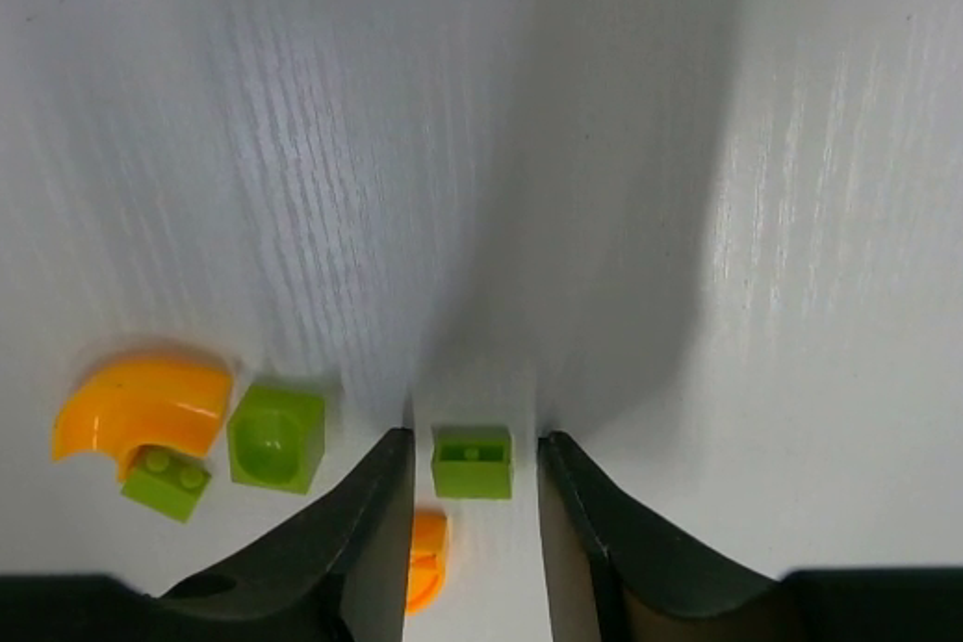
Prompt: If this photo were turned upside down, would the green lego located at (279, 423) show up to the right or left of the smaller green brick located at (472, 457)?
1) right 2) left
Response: 1)

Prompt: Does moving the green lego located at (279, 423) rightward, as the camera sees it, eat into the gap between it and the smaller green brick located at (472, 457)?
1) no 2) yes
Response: 2)

